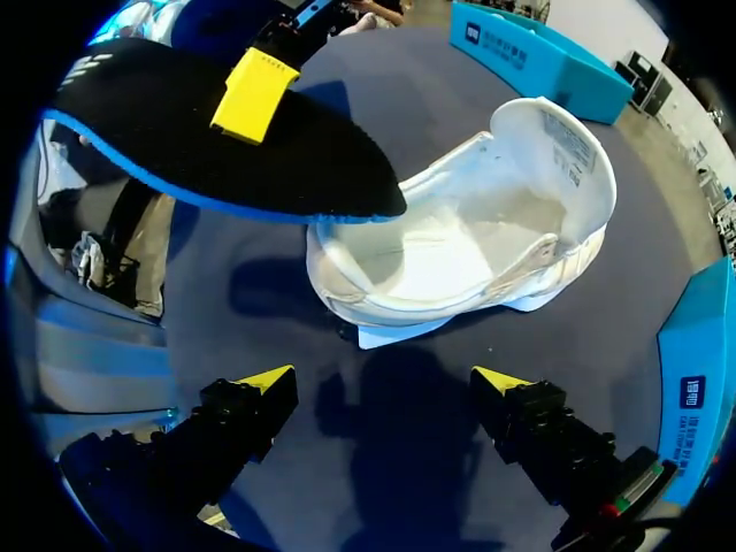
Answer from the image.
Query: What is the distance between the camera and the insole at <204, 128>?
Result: ~51 millimetres
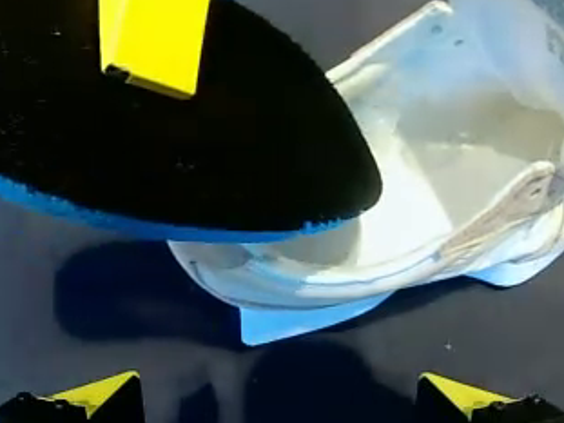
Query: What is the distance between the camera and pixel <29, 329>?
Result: ~203 millimetres
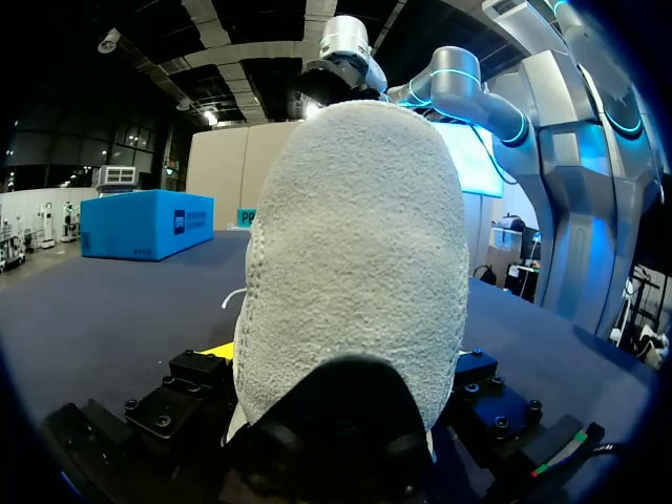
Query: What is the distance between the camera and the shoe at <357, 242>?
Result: ~48 millimetres
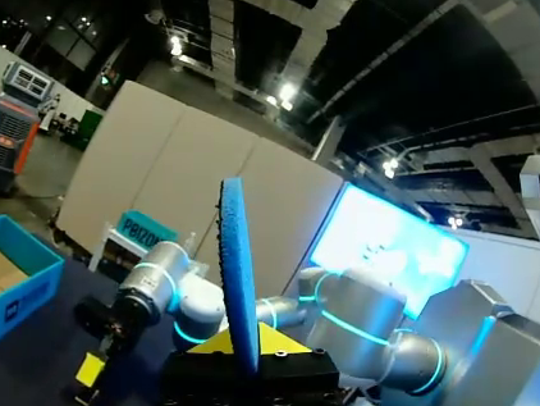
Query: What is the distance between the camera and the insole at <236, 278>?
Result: ~76 millimetres
